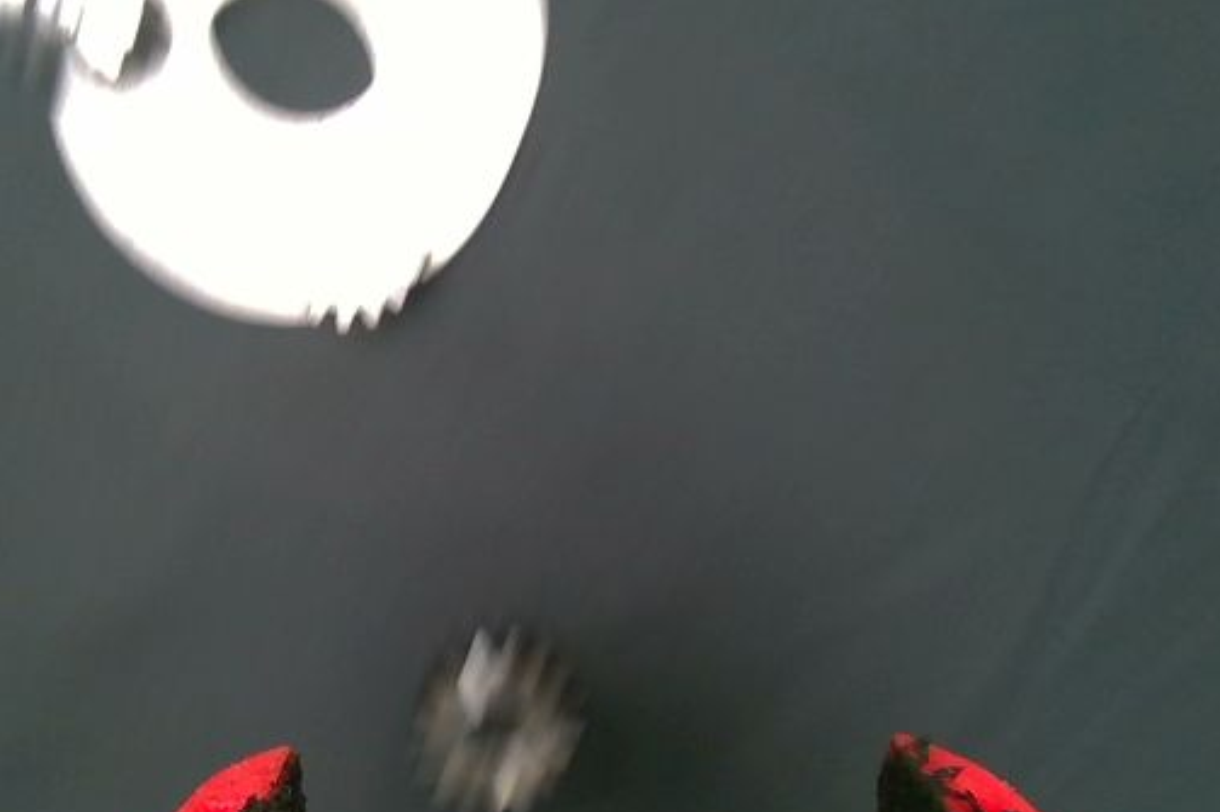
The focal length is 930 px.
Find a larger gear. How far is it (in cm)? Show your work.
Location: (500, 723)
Opposite edges: (455, 810), (539, 641)
Size in pixels = √((539 - 455)² + (810 - 641)²) = 189 px
Real size ≈ 6.0 cm
Distance from the camera = focal length · real size / size in pixels = 930 · 6.0 / 189 = 29.5 cm
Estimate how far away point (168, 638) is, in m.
0.29
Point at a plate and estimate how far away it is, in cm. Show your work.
Location: (287, 199)
Opposite edges: (59, 143), (520, 143)
Size in pixels = 520 - 59 = 461 px
Real size ≈ 13.1 cm
Distance from the camera = focal length · real size / size in pixels = 930 · 13.1 / 461 = 26.4 cm
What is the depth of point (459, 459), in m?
0.29
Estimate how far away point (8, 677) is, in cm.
28.4
